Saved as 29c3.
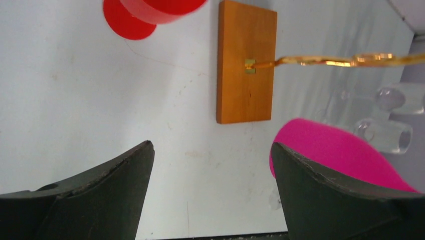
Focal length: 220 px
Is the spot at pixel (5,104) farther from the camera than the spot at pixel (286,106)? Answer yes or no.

No

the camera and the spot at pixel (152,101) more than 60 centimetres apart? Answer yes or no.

No

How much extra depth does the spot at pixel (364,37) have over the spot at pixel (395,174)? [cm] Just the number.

41.9

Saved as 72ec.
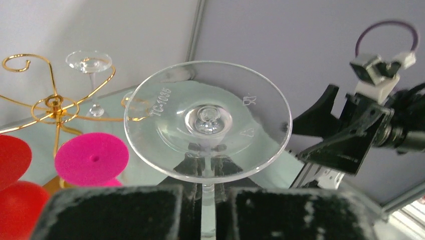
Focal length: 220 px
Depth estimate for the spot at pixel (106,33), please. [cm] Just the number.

69.8

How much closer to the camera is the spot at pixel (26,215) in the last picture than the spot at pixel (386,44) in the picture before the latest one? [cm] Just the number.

39.9

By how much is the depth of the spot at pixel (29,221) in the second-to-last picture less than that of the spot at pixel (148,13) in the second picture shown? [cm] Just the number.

71.8

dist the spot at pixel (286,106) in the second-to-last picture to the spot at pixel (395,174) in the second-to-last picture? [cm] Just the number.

32.2

